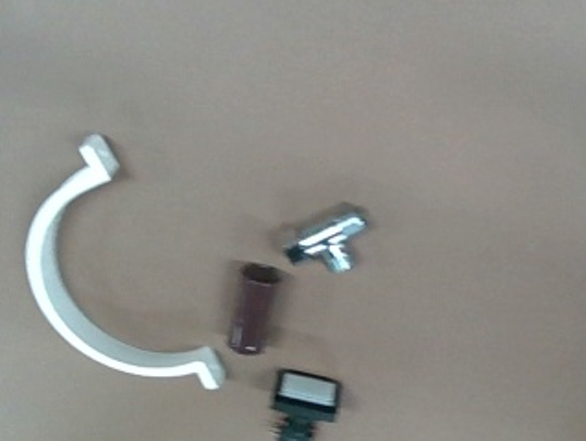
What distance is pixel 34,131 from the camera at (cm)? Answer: 51.7
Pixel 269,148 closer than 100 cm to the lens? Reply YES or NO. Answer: YES
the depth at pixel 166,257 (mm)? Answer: 538
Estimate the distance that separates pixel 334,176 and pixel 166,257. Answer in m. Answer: 0.138
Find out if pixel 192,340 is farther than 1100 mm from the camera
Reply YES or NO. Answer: NO
